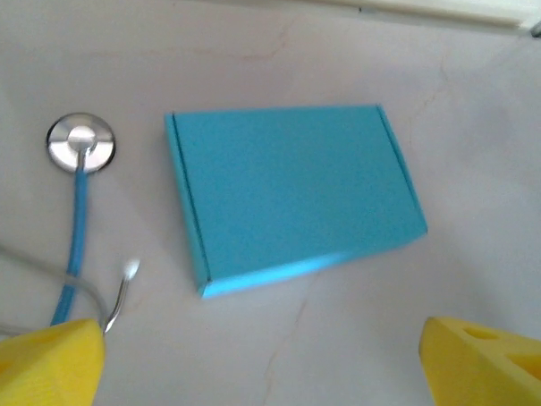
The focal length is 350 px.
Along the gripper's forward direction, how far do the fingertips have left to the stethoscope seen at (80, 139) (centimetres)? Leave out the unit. 18.0
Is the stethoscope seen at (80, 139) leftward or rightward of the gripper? left
